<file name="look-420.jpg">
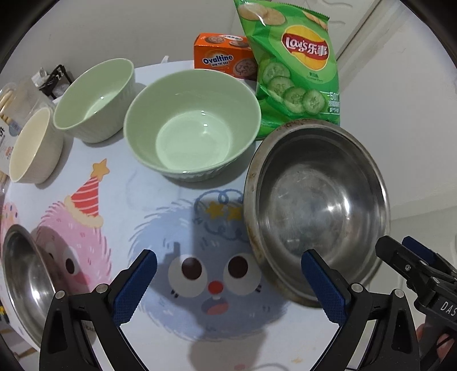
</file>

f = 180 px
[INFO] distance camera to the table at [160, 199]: 0.171 metres
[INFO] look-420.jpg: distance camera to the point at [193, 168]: 0.181 metres
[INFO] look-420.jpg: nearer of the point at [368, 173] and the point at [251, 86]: the point at [368, 173]
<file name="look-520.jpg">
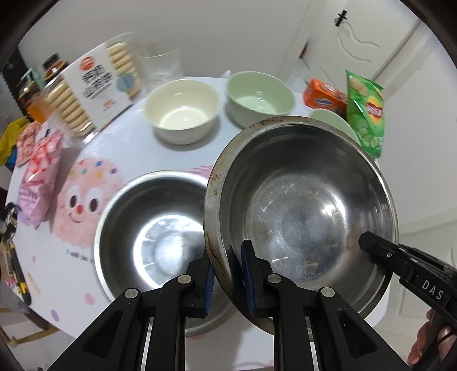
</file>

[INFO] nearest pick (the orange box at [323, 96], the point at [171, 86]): the point at [171, 86]
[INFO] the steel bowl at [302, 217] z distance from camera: 0.161 metres
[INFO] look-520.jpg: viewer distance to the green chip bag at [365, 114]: 0.236 metres
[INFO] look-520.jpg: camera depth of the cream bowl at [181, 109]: 0.279 metres
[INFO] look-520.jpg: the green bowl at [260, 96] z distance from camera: 0.297 metres
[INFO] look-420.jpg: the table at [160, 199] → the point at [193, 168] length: 0.048 metres
